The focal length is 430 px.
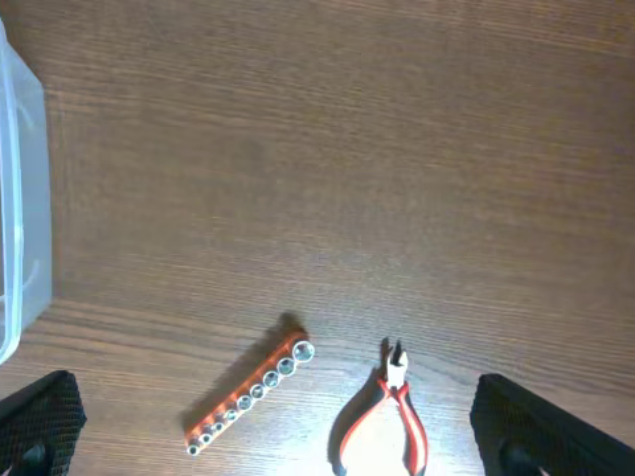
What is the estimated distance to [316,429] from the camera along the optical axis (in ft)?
1.11

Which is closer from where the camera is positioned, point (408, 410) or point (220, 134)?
point (220, 134)

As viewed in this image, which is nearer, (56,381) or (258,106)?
(56,381)

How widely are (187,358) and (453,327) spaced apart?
210mm

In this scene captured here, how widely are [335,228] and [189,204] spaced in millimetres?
110

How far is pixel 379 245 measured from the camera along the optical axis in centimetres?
33.7

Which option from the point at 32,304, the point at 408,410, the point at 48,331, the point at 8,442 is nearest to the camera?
the point at 8,442

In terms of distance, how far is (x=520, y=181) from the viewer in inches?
14.03

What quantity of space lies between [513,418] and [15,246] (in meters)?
0.22

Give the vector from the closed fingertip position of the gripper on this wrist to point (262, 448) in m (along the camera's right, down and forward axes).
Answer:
(-0.033, 0.130, 0.237)

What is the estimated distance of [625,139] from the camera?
37.2cm

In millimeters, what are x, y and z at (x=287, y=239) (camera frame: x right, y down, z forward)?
(-23, 1, 322)

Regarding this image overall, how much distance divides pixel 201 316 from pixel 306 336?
79 millimetres

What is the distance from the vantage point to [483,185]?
350 millimetres

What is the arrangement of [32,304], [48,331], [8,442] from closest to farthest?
[8,442] → [32,304] → [48,331]

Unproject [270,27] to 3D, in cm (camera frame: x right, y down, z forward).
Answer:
(-3.5, -15.3, 30.7)

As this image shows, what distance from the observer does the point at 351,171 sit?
12.91 inches

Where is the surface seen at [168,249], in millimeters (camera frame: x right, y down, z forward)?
(-109, 8, 305)

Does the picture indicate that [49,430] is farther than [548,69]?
No

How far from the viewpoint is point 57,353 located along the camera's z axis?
0.966ft

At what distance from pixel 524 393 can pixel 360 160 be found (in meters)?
0.26

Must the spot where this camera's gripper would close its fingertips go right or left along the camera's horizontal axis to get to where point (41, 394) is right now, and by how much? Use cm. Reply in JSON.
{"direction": "left", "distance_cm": 4.2}

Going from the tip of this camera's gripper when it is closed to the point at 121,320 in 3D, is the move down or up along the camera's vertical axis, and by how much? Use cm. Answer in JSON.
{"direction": "down", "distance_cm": 2.6}

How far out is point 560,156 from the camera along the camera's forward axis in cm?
36.1

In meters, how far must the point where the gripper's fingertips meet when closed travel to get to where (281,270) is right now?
0.23

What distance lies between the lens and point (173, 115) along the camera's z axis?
11.75 inches
